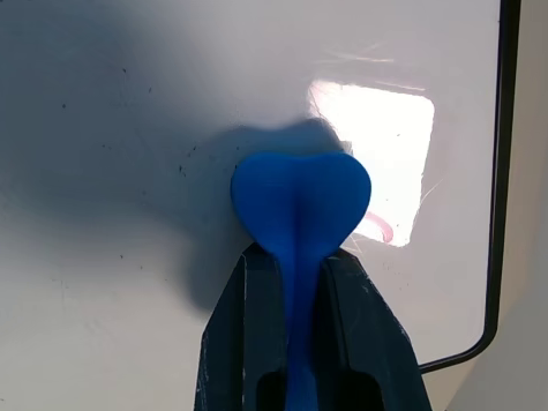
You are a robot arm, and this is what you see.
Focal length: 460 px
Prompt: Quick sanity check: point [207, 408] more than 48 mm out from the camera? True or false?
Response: True.

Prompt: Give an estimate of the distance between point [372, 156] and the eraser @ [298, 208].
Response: 41 mm.

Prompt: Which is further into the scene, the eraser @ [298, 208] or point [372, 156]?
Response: Point [372, 156].

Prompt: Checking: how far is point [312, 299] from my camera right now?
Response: 111 mm.

